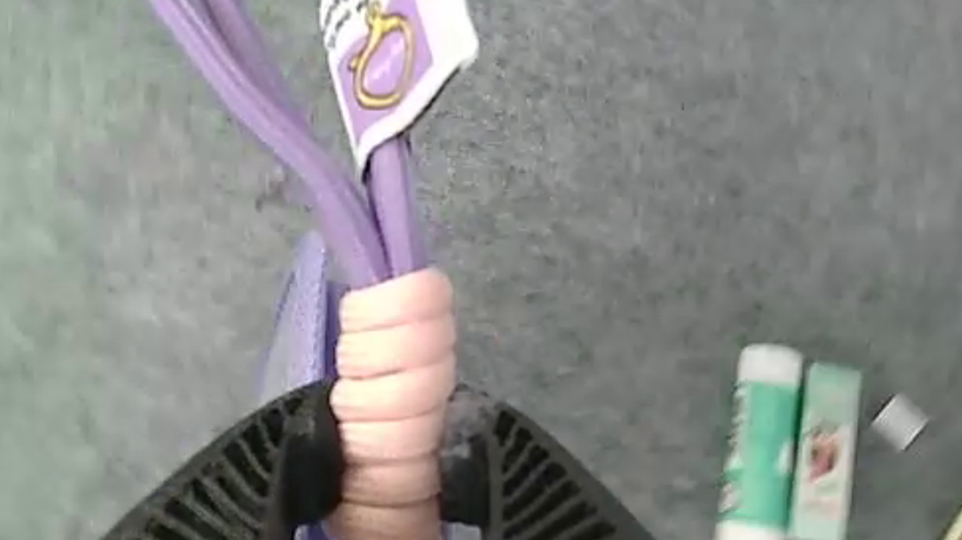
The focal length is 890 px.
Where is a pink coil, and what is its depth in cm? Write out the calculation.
Position in the image: (389, 405)
Opposite edges: (339, 422), (441, 431)
Apparent size = √((441 − 339)² + (431 − 422)²) = 102 px
Physical size ≈ 1.4 cm
Depth = focal length × physical size / apparent size = 890 × 1.4 / 102 = 12.2 cm
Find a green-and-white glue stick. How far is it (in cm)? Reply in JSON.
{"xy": [757, 468], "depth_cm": 28.6}
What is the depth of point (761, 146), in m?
0.325
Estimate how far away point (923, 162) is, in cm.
31.5
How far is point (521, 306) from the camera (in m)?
0.324
